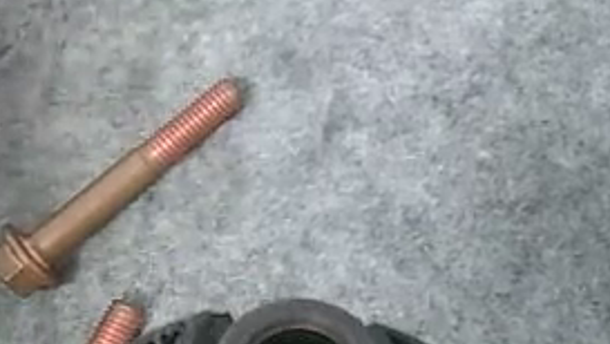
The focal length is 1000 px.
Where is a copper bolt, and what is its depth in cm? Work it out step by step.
Position in the image: (25, 262)
Endpoints: (0, 276), (225, 122)
Apparent span = √((225 − 0)² + (276 − 122)²) = 273 px
True span ≈ 6.7 cm
Depth = focal length × true span ÷ apparent span = 1000 × 6.7 ÷ 273 = 24.5 cm
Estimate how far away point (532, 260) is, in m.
0.23
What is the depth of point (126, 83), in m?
0.28
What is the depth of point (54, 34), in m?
0.29
